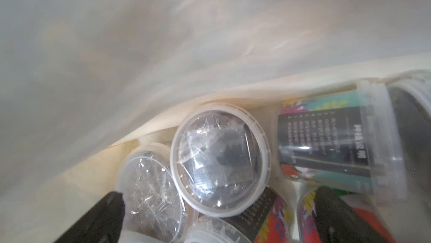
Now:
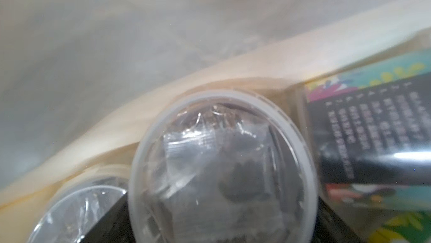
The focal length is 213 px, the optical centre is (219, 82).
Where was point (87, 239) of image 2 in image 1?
on the gripper
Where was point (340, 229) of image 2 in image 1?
on the gripper
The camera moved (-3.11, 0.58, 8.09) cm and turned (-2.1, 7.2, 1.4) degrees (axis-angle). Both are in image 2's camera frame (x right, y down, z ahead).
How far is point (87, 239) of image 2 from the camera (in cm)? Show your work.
In image 1: it moves with the camera, so can't triangulate
Depth by eye ~ 6.7 cm
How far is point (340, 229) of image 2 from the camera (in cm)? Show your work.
In image 1: it moves with the camera, so can't triangulate
Depth by eye ~ 6.9 cm
